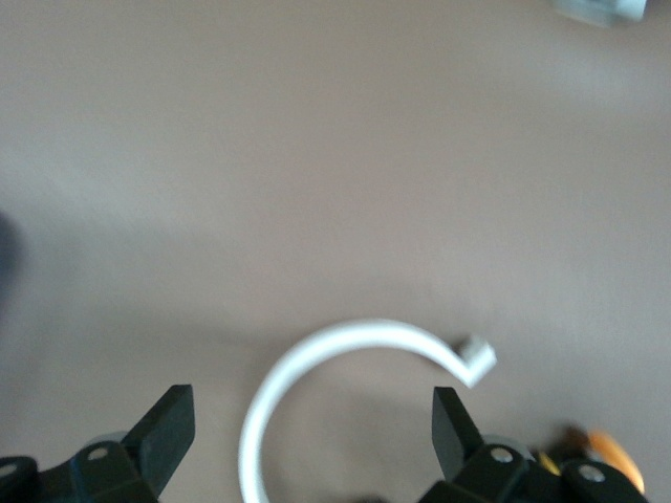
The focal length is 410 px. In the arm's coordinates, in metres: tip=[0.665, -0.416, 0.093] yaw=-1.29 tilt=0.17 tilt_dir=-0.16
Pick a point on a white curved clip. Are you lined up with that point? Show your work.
White curved clip: pixel (305, 354)
Going straight down, the gripper lands at: (312, 368)
Gap right in the picture: about -0.004 m
Gap up in the picture: about 0.009 m
Picture right, in the arm's axes = (cos(yaw), sin(yaw)) = (cos(-1.29), sin(-1.29)) = (0.277, -0.961)
Picture up, in the arm's axes = (-sin(yaw), cos(yaw)) = (0.961, 0.277)
Move = gap right * picture right + gap up * picture up = -0.004 * (0.277, -0.961) + 0.009 * (0.961, 0.277) = (0.008, 0.006) m
New position = tip + move = (0.665, -0.416) + (0.008, 0.006) = (0.673, -0.410) m
Distance to move = sqrt(0.008^2 + 0.006^2) = 0.010 m
Lined up (within 0.02 m)? 0.010 < 0.02, so yes
